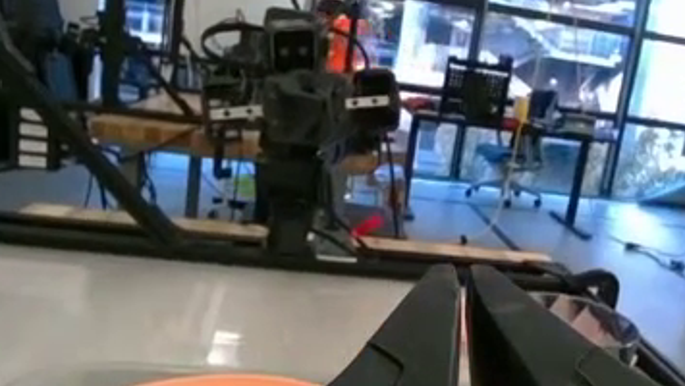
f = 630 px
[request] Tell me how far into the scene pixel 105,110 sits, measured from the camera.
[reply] 1650 mm
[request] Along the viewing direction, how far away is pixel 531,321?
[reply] 79 mm
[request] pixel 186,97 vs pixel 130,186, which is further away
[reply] pixel 186,97
